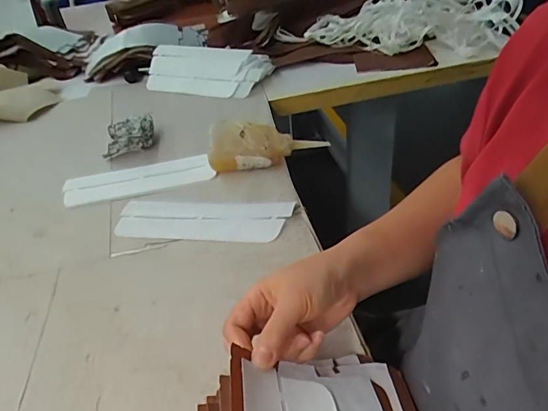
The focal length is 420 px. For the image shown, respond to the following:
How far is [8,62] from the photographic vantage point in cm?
93.8

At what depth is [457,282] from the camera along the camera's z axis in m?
0.235

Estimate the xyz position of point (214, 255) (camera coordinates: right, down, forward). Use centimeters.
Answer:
(-6.7, 5.6, 47.3)

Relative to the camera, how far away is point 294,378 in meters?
0.301

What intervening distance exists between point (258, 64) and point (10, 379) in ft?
1.993

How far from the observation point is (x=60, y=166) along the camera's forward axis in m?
0.901

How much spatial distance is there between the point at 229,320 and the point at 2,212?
454mm

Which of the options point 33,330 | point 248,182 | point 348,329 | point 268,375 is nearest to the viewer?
point 268,375

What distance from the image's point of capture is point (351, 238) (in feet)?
1.187

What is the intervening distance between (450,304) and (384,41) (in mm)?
692

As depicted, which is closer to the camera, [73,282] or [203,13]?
[73,282]

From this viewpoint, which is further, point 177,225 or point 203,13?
point 203,13

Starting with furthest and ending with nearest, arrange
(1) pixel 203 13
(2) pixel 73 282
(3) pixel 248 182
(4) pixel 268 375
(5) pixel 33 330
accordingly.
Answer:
(1) pixel 203 13
(3) pixel 248 182
(2) pixel 73 282
(5) pixel 33 330
(4) pixel 268 375

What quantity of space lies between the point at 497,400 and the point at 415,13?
0.762 meters

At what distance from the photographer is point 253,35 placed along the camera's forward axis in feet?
2.862

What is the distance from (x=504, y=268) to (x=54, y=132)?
2.827ft

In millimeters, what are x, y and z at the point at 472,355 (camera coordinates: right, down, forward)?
(103, 78, 219)

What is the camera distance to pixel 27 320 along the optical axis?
0.431 metres

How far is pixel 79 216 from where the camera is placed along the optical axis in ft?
1.868

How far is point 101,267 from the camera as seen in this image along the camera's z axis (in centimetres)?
48.5

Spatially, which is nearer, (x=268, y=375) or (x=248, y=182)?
(x=268, y=375)

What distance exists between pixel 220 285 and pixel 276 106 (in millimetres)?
385

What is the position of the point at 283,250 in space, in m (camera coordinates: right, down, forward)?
(0.011, 0.048, 0.458)
